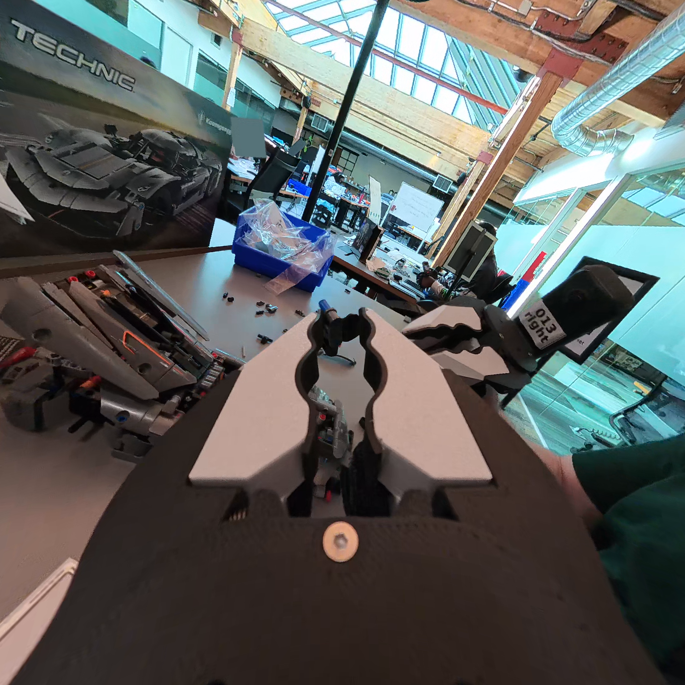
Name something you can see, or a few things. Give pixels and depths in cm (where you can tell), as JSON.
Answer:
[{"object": "blue pin", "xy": [325, 305]}, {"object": "partly built grey car", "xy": [111, 352], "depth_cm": 20.5}]

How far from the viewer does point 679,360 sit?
1847mm

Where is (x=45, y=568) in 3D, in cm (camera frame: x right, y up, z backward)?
(-17.0, -12.9, -16.5)

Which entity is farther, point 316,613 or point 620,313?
point 620,313

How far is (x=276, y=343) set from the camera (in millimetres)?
107

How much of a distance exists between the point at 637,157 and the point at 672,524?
4.750 m

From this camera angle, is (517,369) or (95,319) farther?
(517,369)

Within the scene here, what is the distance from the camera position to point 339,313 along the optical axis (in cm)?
66.1

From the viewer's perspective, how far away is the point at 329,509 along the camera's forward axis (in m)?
0.265

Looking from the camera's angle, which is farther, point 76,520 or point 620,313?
point 620,313

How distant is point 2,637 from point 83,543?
43mm

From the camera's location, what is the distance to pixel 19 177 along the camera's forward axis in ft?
1.083

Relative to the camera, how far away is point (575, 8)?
285.9cm

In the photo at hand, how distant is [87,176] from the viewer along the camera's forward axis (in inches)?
15.16

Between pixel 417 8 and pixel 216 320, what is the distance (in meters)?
4.756

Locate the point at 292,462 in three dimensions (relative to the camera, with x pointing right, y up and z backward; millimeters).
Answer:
(-12, -29, -68)

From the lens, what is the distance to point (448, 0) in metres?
3.123

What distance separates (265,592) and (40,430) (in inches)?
11.10
